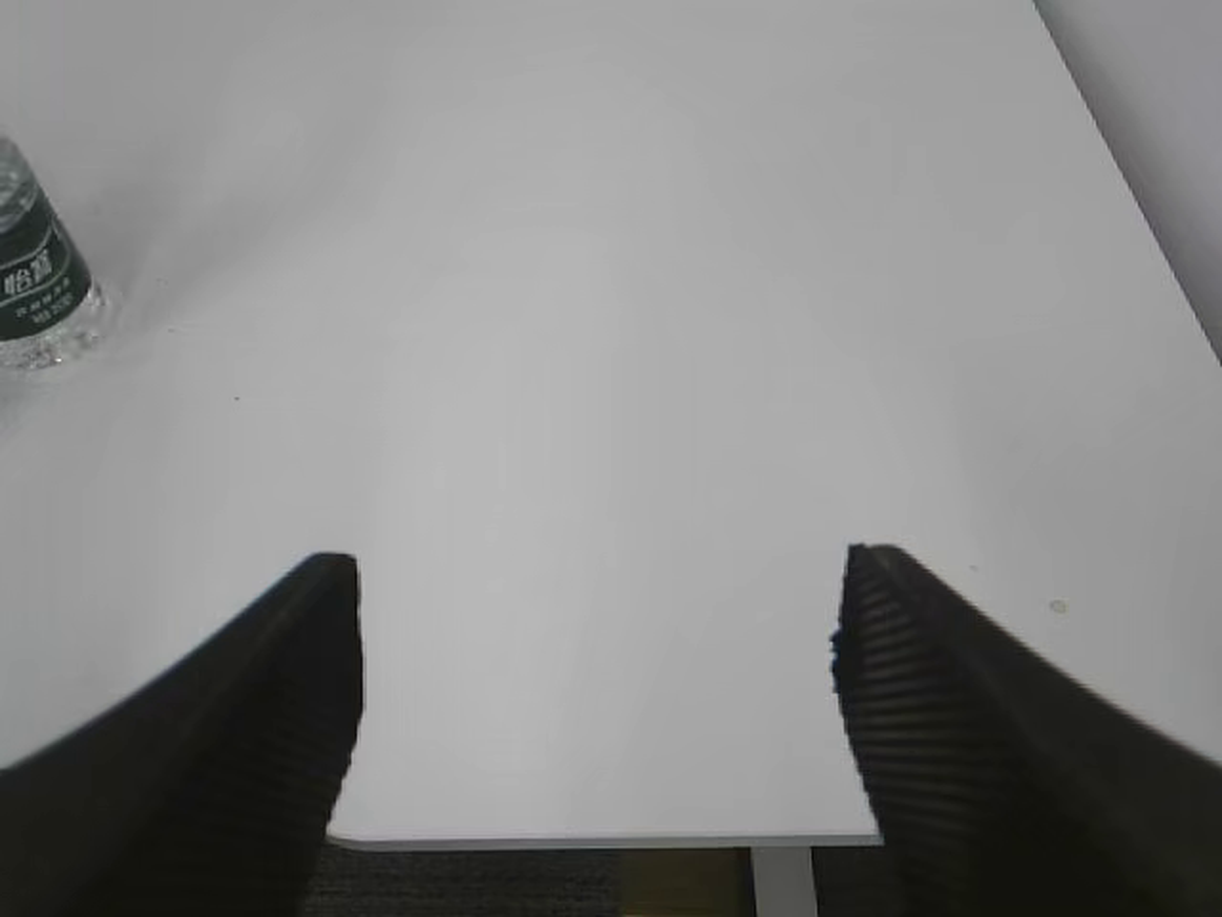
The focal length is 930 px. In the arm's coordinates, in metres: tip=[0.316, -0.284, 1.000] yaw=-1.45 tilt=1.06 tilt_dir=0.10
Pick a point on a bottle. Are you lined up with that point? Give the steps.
Bottle: at (37, 277)
Where the gripper would land, going straight down: below the picture
Gap right in the picture ≈ -0.229 m
Gap up in the picture ≈ 0.243 m
Picture right, in the arm's axes = (cos(yaw), sin(yaw)) = (cos(-1.45), sin(-1.45)) = (0.121, -0.993)
Picture up, in the arm's axes = (-sin(yaw), cos(yaw)) = (0.993, 0.121)
Move = gap right · picture right + gap up · picture up = -0.229 · (0.121, -0.993) + 0.243 · (0.993, 0.121) = (0.214, 0.257) m
Goal = tip + move = (0.316, -0.284) + (0.214, 0.257) = (0.530, -0.027) m
Length of the move = √(0.214² + 0.257²) = 0.334 m
Lined up (within 0.02 m)? 0.334 ≥ 0.02, so no
